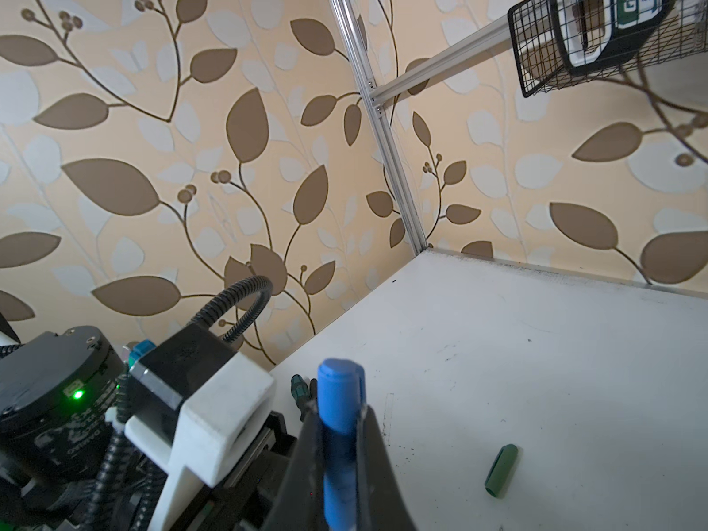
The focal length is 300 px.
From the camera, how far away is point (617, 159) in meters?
0.462

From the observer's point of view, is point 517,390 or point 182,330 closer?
point 182,330

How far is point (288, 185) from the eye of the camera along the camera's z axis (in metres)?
0.723

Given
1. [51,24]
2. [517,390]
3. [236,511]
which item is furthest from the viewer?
[51,24]

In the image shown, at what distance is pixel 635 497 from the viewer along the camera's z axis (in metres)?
0.300

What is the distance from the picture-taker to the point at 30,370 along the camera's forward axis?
14.6 centimetres

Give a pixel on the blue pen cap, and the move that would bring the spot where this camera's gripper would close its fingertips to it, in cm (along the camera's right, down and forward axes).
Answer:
(339, 390), offset (0.2, -1.5, -1.2)

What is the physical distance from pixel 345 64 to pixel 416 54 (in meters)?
0.204

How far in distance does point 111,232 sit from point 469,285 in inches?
29.32

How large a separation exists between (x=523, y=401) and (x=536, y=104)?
1.430 feet

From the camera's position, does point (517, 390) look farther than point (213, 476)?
Yes

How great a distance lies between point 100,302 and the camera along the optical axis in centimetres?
56.7

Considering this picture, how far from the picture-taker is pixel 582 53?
0.311 meters

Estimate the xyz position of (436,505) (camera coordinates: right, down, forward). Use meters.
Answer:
(0.093, 0.257, 0.353)

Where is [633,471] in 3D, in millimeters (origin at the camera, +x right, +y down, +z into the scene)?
(276, 192, 316)

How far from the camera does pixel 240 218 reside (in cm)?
67.7

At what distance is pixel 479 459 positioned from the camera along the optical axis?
0.377m

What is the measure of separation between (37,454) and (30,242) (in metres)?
0.578
